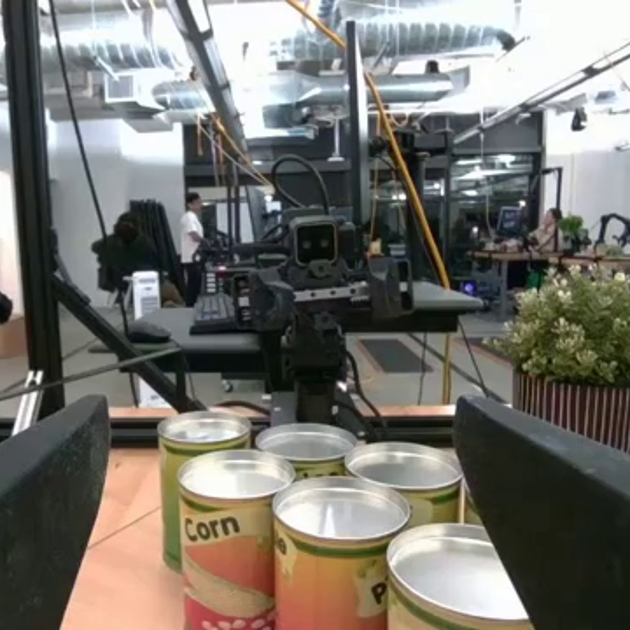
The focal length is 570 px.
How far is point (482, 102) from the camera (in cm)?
464.4
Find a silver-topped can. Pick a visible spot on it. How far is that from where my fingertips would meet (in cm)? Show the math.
Where the fingertips would meet: at (292, 416), depth ≈ 10.9 cm
Silver-topped can: at (314, 445), depth ≈ 37.2 cm
Forward = object depth - fingertip depth = 37.2 - 10.9 = 26.3 cm
Right of the fingertips ≈ 4.0 cm
Down from the fingertips ≈ 6.4 cm
Total distance = √(forward² + right² + down²) = √(26.3² + 4.0² + 6.4²) = 27.4 cm
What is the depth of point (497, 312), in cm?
460.8
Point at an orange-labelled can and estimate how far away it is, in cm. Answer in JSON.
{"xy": [231, 480], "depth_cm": 32.4}
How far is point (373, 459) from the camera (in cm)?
34.3
